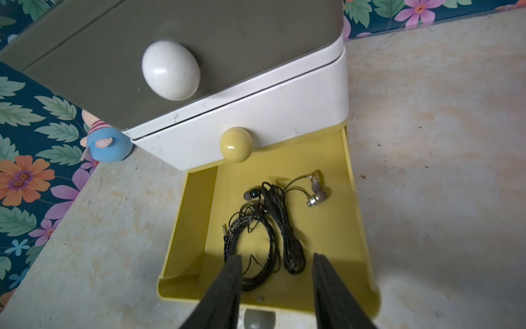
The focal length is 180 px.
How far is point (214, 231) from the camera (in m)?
0.249
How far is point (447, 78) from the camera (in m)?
0.231
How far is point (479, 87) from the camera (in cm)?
21.2
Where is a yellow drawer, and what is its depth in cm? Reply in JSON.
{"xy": [329, 233], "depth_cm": 19.9}
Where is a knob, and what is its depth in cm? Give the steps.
Location: (170, 67)
Edges: (151, 88), (190, 52)
Apparent size = sqrt((190 - 151)^2 + (88 - 52)^2) = 53 px
Real size ≈ 2.8 cm
Distance = focal length * real size / apparent size = 180 * 2.8 / 53 = 9.5 cm
